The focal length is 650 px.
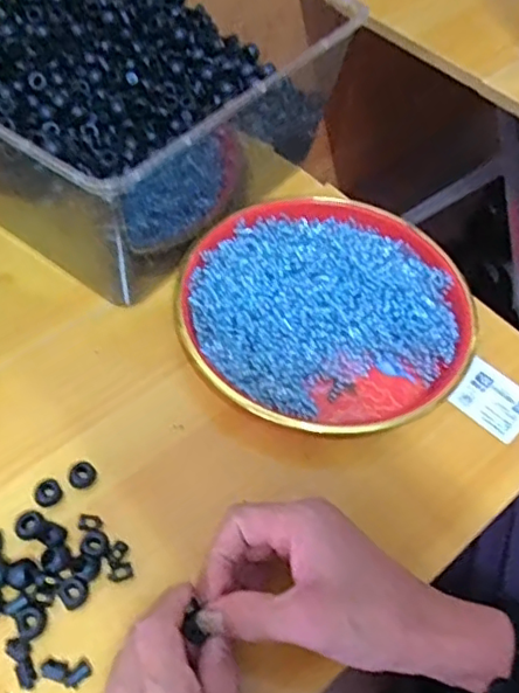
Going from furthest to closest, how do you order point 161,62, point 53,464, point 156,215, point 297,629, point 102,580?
point 161,62, point 156,215, point 53,464, point 102,580, point 297,629

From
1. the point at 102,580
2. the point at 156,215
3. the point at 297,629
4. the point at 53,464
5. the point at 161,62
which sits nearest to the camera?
the point at 297,629

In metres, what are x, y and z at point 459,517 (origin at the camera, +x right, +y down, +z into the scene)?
(0.128, 0.109, 0.420)

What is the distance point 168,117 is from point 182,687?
0.432 metres

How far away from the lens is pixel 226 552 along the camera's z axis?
1.132 ft

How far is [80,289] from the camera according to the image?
1.613 feet

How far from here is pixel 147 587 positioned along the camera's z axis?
0.383m

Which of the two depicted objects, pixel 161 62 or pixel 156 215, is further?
pixel 161 62

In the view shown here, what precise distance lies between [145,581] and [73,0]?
1.477 ft

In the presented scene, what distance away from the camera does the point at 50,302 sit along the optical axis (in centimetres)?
49.2

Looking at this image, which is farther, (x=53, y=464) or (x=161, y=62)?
(x=161, y=62)

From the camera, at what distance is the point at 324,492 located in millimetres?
426

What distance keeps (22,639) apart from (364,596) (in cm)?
18.8

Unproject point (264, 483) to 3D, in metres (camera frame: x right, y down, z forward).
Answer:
(0.003, 0.090, 0.427)

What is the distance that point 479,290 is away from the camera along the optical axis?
1141 millimetres

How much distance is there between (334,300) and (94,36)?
0.297 m

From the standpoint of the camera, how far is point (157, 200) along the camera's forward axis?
18.79 inches

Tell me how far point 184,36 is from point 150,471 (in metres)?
0.378

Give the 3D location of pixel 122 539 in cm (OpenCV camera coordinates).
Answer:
(-8.4, 11.8, 39.6)

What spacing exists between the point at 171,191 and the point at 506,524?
0.395m

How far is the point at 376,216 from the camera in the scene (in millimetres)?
531

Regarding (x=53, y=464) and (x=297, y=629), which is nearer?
(x=297, y=629)

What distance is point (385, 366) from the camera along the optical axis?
47.7 cm
